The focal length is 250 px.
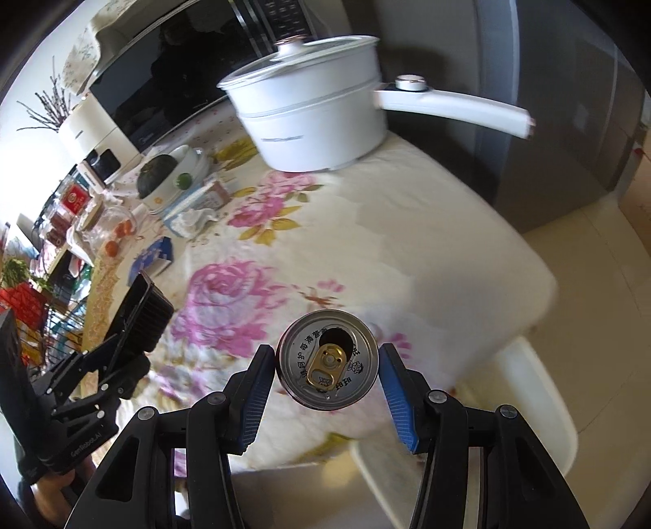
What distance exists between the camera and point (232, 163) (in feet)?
1.437

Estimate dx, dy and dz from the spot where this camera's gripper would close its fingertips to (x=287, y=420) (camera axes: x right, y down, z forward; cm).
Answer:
(-3.7, 8.2, 6.7)

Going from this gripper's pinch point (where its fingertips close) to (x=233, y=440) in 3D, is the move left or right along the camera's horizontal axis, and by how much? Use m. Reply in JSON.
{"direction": "left", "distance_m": 0.029}

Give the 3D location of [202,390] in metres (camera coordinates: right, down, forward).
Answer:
(-0.137, 0.114, 0.235)

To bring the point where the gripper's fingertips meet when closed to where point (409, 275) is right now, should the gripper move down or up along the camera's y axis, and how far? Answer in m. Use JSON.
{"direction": "up", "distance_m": 0.047}

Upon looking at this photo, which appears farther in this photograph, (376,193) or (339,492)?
(376,193)

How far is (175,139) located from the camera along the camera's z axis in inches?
16.90

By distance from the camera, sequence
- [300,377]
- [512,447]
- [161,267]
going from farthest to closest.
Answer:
1. [161,267]
2. [300,377]
3. [512,447]

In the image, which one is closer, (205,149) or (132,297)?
(132,297)

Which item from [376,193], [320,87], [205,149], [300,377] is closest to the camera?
[300,377]

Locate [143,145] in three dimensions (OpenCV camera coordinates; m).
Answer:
(-0.403, -0.309, 0.372)

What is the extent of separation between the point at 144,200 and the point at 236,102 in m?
0.264

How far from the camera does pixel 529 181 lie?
0.318 metres

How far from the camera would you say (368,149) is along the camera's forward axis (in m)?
0.320

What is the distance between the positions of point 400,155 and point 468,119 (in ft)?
0.400

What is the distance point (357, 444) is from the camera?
178 millimetres

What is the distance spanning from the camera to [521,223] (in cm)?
43.2

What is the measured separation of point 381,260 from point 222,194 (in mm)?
272

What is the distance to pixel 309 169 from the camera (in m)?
0.335

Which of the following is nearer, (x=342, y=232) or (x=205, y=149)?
(x=342, y=232)

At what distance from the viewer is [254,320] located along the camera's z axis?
256 millimetres

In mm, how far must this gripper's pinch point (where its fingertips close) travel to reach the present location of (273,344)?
122

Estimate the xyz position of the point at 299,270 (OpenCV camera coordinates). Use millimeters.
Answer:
(-30, -17, 270)

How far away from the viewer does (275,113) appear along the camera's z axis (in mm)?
251

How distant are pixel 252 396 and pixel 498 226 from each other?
0.927 ft

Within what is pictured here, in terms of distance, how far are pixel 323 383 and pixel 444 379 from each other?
124 mm

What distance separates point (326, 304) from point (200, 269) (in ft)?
0.641
